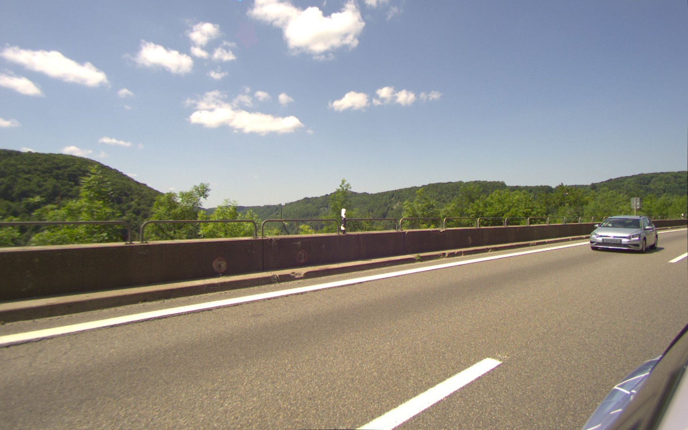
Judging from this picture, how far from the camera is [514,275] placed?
27.4 ft

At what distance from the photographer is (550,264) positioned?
1024 centimetres

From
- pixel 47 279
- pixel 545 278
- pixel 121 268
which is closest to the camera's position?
pixel 47 279

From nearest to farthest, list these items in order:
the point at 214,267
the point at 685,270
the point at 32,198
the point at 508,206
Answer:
the point at 214,267 → the point at 685,270 → the point at 32,198 → the point at 508,206

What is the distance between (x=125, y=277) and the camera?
20.3ft

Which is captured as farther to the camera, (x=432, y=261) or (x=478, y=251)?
(x=478, y=251)

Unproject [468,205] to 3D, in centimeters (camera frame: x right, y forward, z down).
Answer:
(1113, 3071, -43)

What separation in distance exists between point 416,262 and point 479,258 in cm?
246

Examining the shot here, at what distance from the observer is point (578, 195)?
155 feet

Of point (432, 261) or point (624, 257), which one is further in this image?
point (624, 257)

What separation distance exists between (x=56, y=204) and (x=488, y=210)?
27.0 metres

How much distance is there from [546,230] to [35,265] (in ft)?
66.8

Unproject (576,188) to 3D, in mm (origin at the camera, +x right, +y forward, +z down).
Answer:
(32755, 49144, -3023)

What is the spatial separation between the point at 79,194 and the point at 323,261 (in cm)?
723

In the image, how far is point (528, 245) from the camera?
1565 centimetres

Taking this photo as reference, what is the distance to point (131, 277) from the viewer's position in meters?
6.22

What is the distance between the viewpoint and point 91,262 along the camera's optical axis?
589 cm

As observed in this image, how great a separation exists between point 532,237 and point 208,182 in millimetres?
15676

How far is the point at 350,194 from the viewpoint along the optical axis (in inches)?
630

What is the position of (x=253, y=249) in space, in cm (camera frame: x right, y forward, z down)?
(-188, 779, 81)

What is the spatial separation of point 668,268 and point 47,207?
21126mm

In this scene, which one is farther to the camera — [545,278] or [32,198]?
[32,198]

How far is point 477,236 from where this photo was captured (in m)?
14.2
